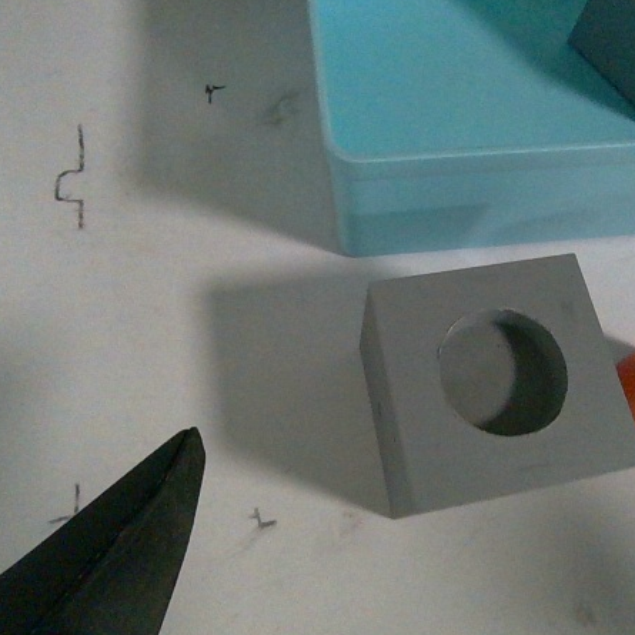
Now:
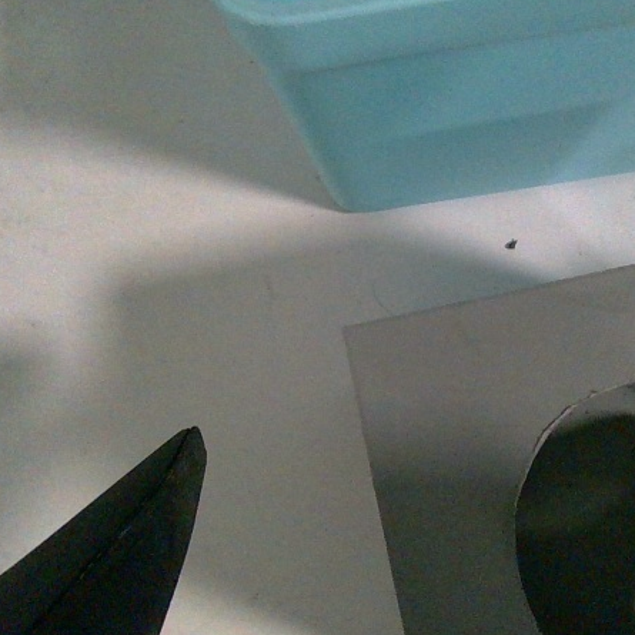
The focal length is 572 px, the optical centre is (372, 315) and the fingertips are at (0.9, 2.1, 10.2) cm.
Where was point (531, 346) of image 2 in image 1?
[446, 293]
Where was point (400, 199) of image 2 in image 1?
[380, 250]
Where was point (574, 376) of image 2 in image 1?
[462, 305]
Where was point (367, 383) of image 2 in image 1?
[378, 304]
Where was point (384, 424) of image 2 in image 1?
[385, 320]
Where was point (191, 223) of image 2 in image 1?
[256, 256]
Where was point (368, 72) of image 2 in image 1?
[383, 183]
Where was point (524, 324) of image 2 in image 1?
[444, 285]
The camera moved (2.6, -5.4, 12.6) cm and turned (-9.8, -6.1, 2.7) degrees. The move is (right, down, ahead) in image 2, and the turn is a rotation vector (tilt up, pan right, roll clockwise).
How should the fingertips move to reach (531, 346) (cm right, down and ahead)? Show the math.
Same point in image 1: (446, 293)
Lens distortion: small
With the camera's turn undone = (446, 293) rotated by (9.8, 6.1, -2.7) degrees = (508, 187)
Disparity in y = 187 - 346 = -159 px
Pixels from centre = 187 - 315 = -128 px
Depth = (focal length · move down - pixels from centre · move ahead) / disparity = (572 · (-5.4) - (-128) · 12.6) / (-159) = (-3088.8 - (-1612.8)) / (-159) = -1476 / (-159) = 9.3 cm
Right of the camera = (x - centre x) · depth / focal length = (531 - 372) · 9.3 / 572 = 2.6 cm
Down from the camera = (y - centre y) · depth / focal length = (346 - 315) · 9.3 / 572 = 0.5 cm
From the fingertips = (right, down, depth) - fingertips = (2.6, 0.5, 9.3) - (0.9, 2.1, 10.2) = (1.7, -1.6, -0.9) cm
Between the fingers? no
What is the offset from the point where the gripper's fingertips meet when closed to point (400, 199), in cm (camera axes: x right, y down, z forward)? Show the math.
Same point in image 1: (380, 250)
Lens distortion: small
With the camera's turn undone = (380, 250) rotated by (9.8, 6.1, -2.7) degrees = (437, 145)
Disparity in y = 145 - 199 = -54 px
Pixels from centre = 145 - 315 = -170 px
Depth = (focal length · move down - pixels from centre · move ahead) / disparity = (572 · (-5.4) - (-170) · 12.6) / (-54) = (-3088.8 - (-2142)) / (-54) = -946.8 / (-54) = 17.5 cm
Right of the camera = (x - centre x) · depth / focal length = (400 - 372) · 17.5 / 572 = 0.9 cm
Down from the camera = (y - centre y) · depth / focal length = (199 - 315) · 17.5 / 572 = -3.5 cm
From the fingertips = (right, down, depth) - fingertips = (0.9, -3.5, 17.5) - (0.9, 2.1, 10.2) = (0.0, -5.6, 7.3) cm
Between the fingers? no
